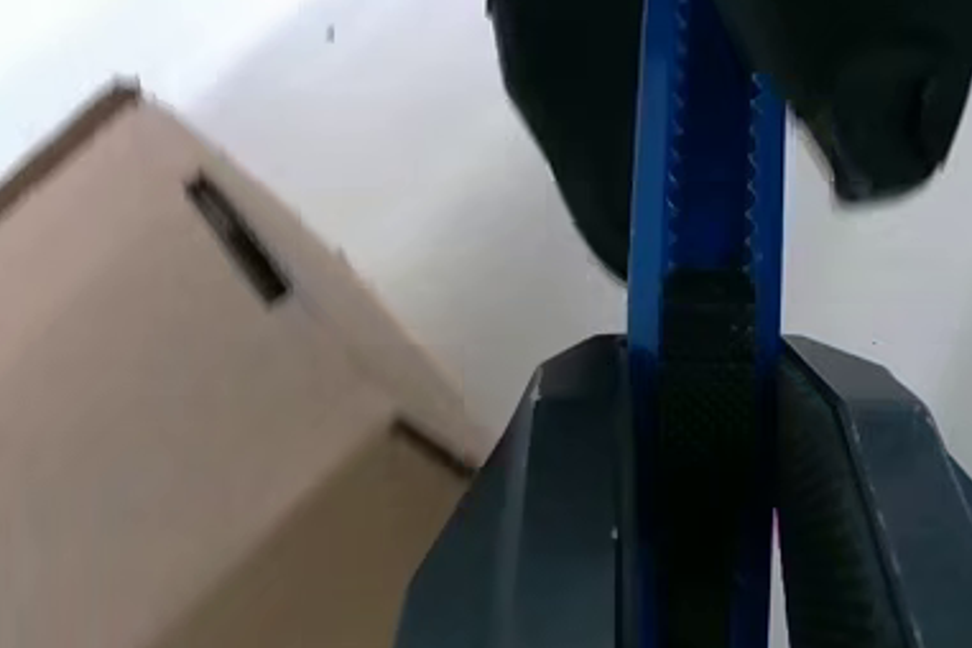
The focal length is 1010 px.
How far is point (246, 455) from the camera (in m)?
0.120
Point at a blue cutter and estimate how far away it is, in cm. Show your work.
Location: (705, 202)
Endpoints: (632, 360), (778, 362)
Size in the image = √((778 − 632)² + (362 − 360)²) = 146 px
True size ≈ 1.3 cm
Distance = focal length × true size / size in the image = 1010 × 1.3 / 146 = 9.0 cm
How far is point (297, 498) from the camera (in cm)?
11.4
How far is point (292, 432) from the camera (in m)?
0.118
